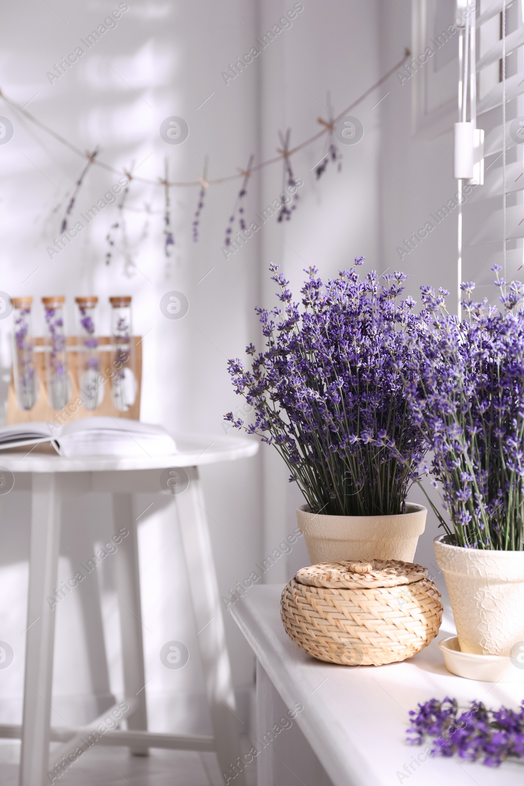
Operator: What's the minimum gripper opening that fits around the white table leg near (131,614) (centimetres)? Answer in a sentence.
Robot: The estimated width of the white table leg near (131,614) is 4.4 cm.
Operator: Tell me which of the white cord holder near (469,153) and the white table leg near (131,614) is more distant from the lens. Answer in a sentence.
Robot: For the white cord holder near (469,153) versus the white table leg near (131,614), the deeper object is the white table leg.
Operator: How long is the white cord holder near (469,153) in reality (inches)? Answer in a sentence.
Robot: The physical length of the white cord holder near (469,153) comes to roughly 3.1 in.
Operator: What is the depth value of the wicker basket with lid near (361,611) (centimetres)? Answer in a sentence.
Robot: The wicker basket with lid near (361,611) appears at a camera distance of 103.1 cm.
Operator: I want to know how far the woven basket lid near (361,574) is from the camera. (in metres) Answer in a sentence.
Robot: The woven basket lid near (361,574) lies at roughly 1.071 m from the camera.
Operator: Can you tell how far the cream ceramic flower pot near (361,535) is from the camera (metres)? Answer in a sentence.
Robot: From where the picture was taken, the cream ceramic flower pot near (361,535) is about 1.188 m away.
